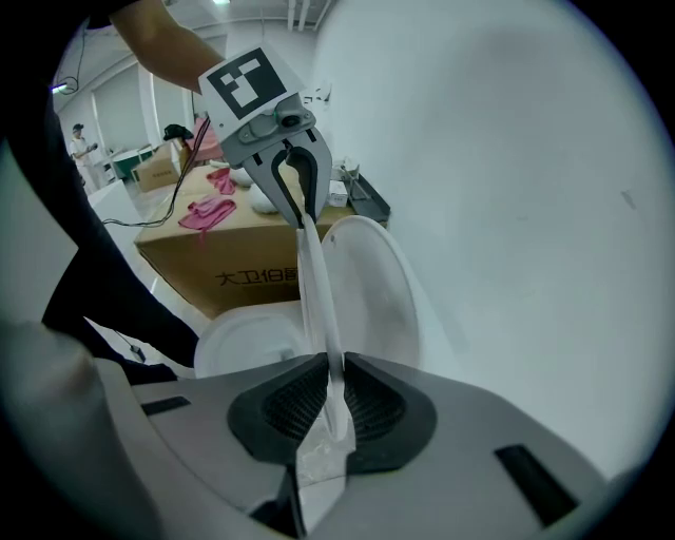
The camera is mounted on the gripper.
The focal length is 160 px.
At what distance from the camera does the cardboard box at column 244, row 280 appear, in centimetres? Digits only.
53.2
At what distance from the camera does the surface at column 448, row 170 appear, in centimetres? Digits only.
27.0
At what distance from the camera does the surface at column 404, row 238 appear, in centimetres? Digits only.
44.2
